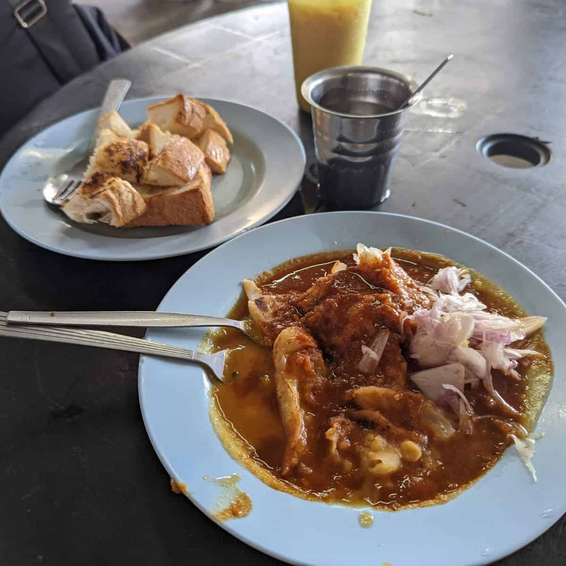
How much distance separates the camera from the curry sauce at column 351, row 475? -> 13.7 in
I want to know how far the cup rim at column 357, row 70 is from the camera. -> 18.8 in
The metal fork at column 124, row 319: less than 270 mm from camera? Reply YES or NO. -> NO
